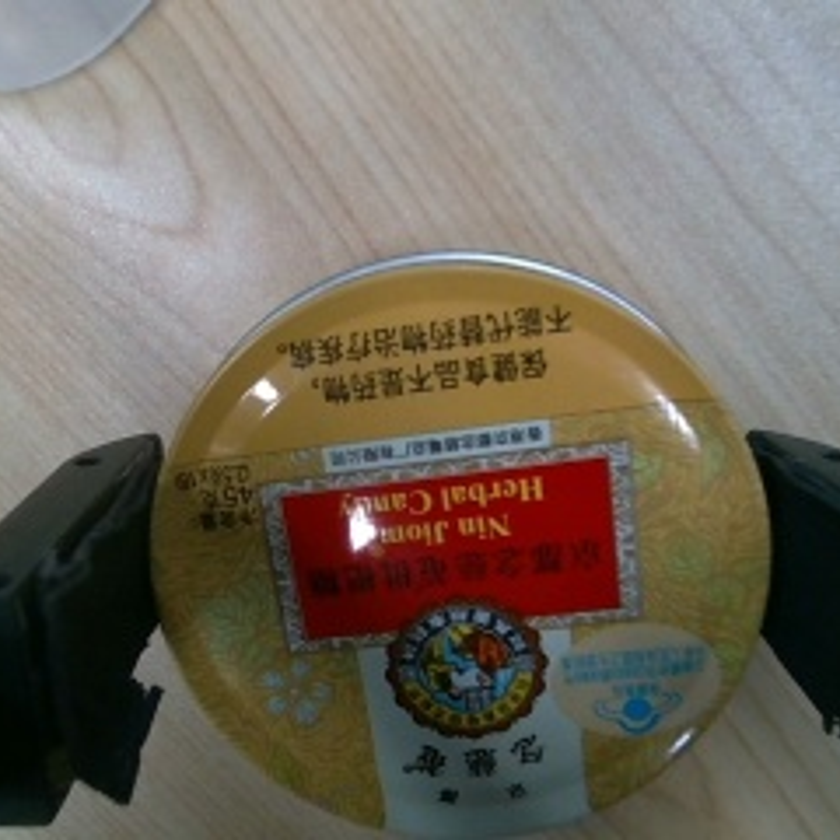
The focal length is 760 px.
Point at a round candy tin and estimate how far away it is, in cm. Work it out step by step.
Position in the image: (463, 537)
Edges: (249, 338), (670, 759)
Size in pixels = √((670 − 249)² + (759 − 338)²) = 595 px
Physical size ≈ 5.8 cm
Depth = focal length × physical size / size in pixels = 760 × 5.8 / 595 = 7.4 cm
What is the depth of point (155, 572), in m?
0.077
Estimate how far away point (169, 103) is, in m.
0.097
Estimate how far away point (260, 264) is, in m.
0.101
